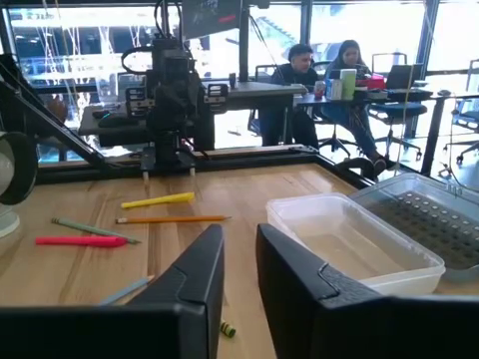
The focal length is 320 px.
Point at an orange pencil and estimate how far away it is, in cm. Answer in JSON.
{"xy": [198, 218], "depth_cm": 52.6}
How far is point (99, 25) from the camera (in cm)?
314.1
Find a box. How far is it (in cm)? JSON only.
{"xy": [324, 220], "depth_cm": 50.6}
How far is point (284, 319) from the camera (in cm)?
7.5
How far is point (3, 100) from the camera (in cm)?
66.3
